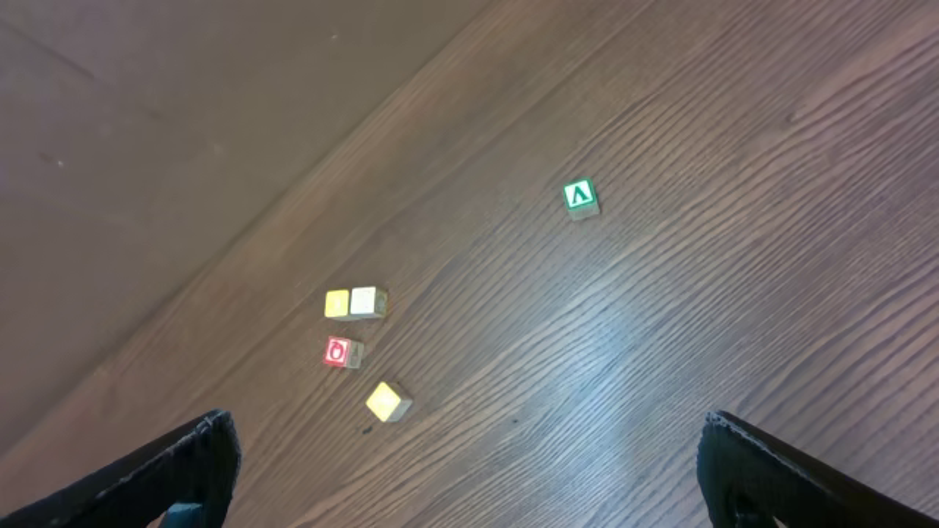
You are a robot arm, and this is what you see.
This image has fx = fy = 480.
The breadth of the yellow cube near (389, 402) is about 0.040 metres.
